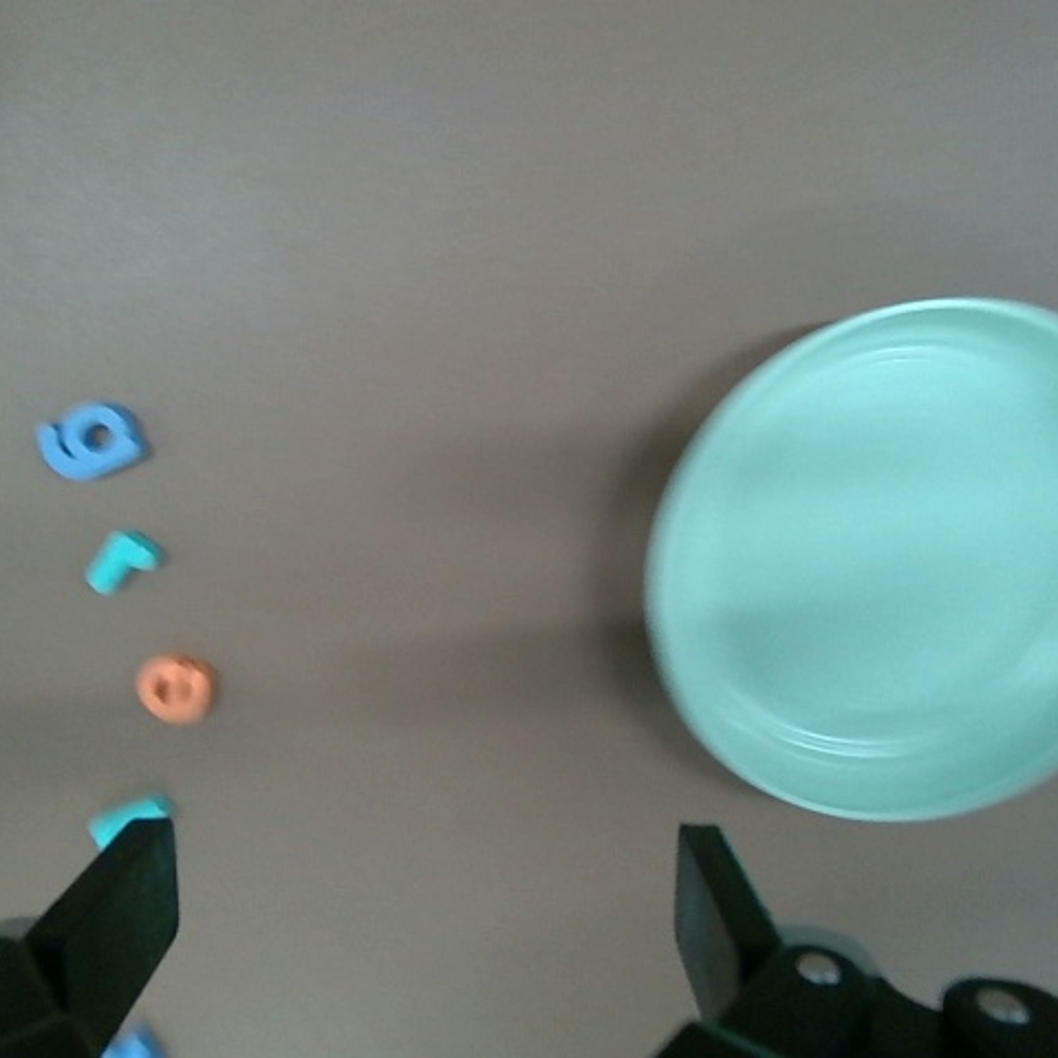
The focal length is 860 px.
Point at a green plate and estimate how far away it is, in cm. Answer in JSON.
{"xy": [918, 556], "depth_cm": 33.0}
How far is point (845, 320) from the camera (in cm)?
31.3
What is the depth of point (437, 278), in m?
0.306
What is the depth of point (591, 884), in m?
0.367
